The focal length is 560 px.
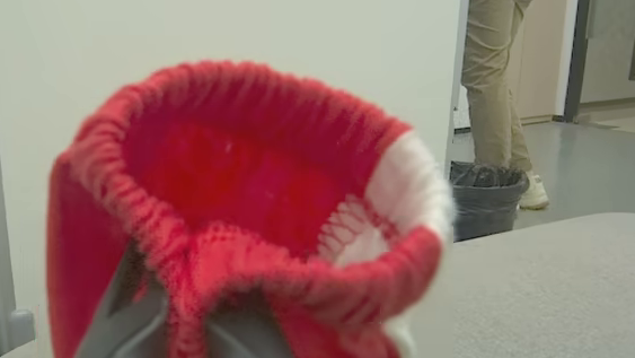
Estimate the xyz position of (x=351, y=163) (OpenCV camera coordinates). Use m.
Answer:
(0.006, -0.003, 0.109)

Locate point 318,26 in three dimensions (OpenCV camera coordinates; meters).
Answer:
(-0.001, -0.279, 1.060)

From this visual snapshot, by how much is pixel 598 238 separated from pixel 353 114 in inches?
33.13

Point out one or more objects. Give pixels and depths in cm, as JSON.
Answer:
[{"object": "dark bin", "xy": [485, 194], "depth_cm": 142.3}]

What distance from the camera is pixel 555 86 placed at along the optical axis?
3926mm

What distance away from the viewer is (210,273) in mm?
82

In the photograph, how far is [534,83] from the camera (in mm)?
3799

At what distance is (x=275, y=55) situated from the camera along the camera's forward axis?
101.1 cm

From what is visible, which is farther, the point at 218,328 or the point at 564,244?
the point at 564,244

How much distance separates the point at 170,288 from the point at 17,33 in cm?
80.9

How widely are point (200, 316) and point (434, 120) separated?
1.249m

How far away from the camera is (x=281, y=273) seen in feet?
0.272

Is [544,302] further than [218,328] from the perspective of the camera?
Yes

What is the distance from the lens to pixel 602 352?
0.568 meters

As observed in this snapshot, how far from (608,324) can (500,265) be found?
14.1 centimetres

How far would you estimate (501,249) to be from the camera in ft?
2.640

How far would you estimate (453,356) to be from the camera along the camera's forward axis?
21.07 inches
